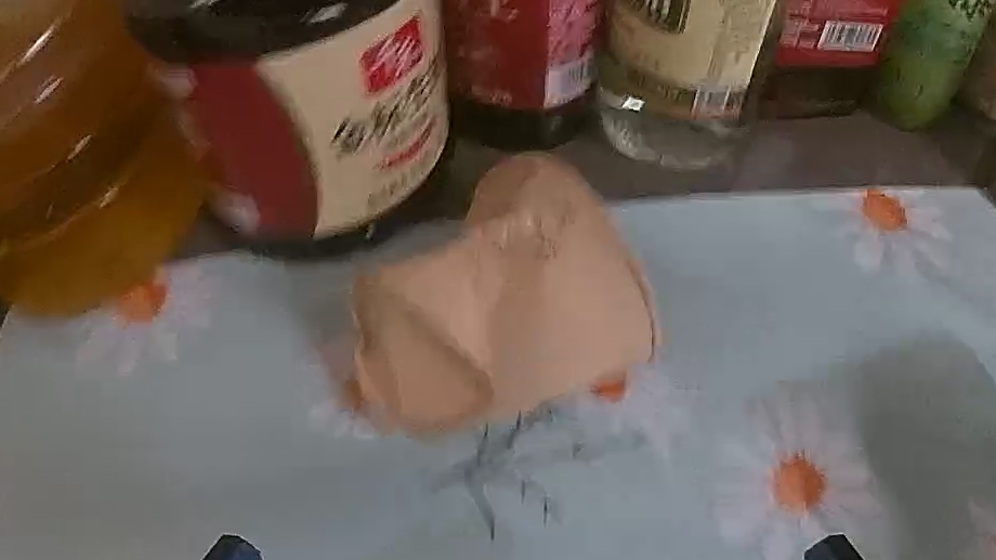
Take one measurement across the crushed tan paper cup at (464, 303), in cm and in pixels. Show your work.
Physical size ≈ 8.7 cm
Edges: (348, 342), (628, 249)
Size in pixels = √((628 - 348)² + (342 - 249)²) = 295 px
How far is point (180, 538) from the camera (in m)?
0.186
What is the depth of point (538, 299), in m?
0.179
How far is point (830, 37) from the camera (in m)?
0.233
